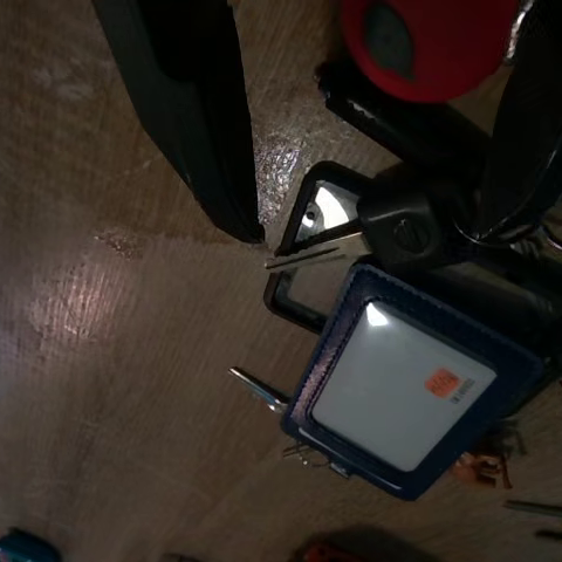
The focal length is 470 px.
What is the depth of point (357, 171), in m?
0.14
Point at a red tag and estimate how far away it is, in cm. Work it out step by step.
Position in the image: (427, 31)
Opposite edges: (350, 52), (506, 52)
Size in pixels = 506 - 350 = 156 px
True size ≈ 3.5 cm
Distance = focal length × true size / size in pixels = 470 × 3.5 / 156 = 10.5 cm
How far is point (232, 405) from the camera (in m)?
0.24
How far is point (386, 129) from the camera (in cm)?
12.8
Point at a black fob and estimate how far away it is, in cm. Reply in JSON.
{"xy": [405, 228], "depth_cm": 13.5}
